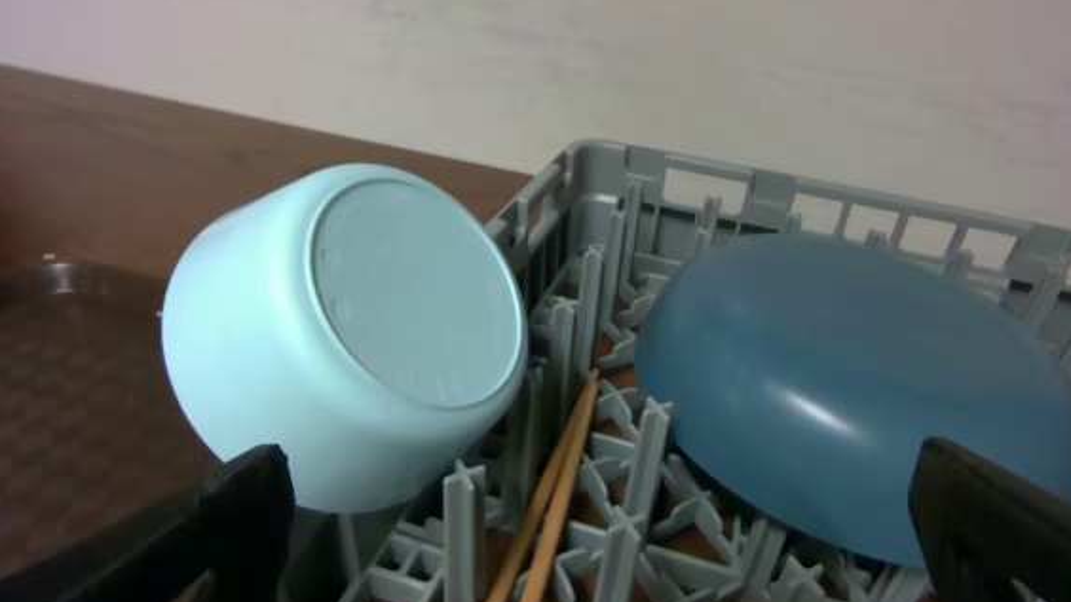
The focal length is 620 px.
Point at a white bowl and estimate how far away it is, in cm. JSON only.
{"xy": [344, 329], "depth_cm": 16.9}
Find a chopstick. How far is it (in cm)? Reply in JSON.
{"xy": [580, 416], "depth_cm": 32.0}
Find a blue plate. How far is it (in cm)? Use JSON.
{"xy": [825, 356], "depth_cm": 23.7}
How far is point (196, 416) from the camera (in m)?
0.169
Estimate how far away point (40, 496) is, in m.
0.267
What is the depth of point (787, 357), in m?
0.237
